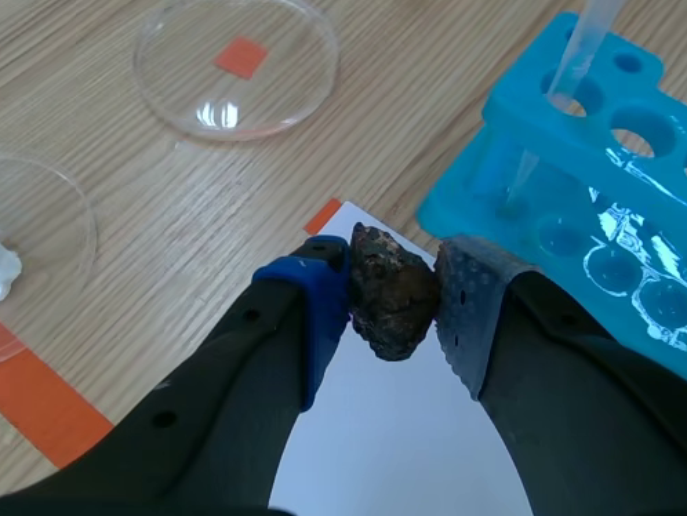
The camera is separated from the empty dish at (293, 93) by 242 millimeters.
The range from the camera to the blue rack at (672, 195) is 136 millimeters.
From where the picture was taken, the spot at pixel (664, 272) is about 194 millimeters away.
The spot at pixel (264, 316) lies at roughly 93 millimeters from the camera.
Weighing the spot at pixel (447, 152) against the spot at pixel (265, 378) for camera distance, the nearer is the spot at pixel (265, 378).
